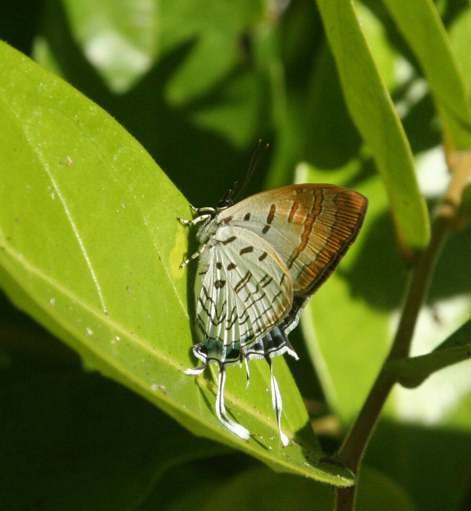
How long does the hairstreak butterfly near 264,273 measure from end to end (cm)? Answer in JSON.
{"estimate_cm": 3.0}

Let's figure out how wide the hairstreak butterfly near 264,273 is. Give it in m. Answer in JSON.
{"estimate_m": 0.019}

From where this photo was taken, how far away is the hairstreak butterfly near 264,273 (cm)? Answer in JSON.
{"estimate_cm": 10.6}

